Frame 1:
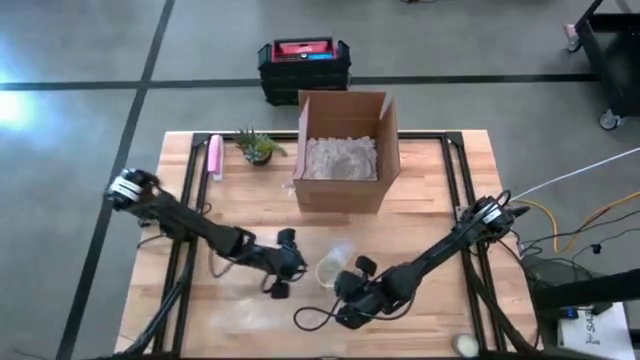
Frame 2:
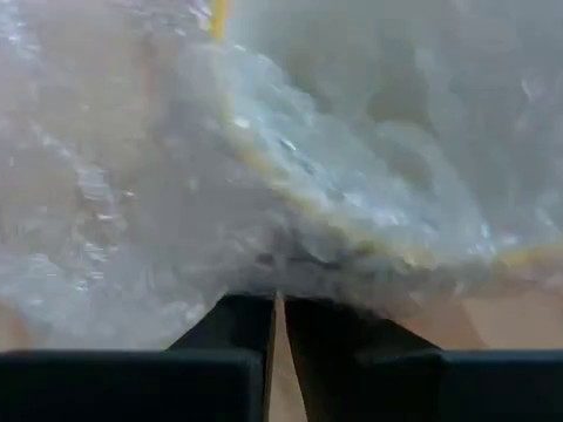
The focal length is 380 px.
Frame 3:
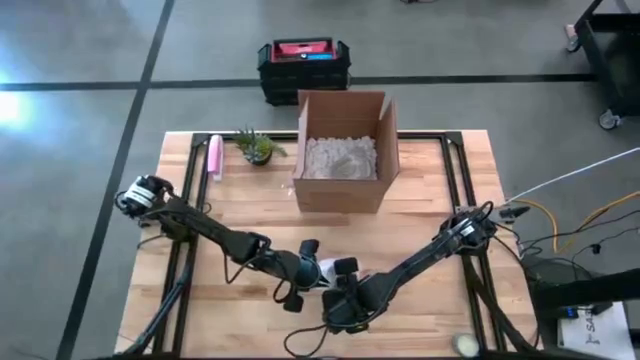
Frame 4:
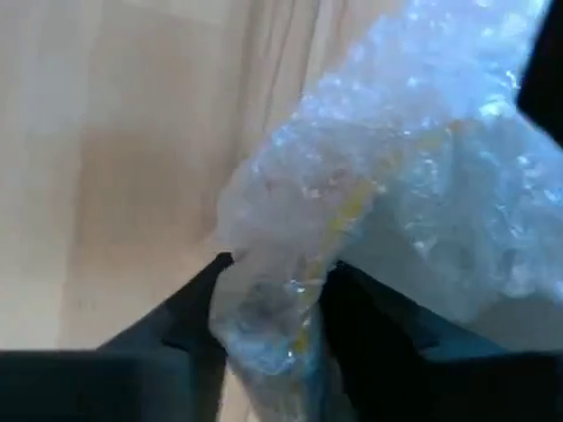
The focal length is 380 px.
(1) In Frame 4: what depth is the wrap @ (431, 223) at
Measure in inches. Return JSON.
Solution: {"answer_in": 5.3}
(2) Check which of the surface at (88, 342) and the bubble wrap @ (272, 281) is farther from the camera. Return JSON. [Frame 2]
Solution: {"answer": "surface at (88, 342)"}
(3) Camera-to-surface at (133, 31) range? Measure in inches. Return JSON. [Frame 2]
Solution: {"answer_in": 6.9}
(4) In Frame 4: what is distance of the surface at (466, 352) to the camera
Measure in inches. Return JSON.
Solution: {"answer_in": 2.3}
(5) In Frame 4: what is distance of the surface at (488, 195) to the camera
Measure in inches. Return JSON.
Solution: {"answer_in": 5.7}
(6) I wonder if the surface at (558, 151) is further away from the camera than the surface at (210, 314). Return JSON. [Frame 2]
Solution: {"answer": true}
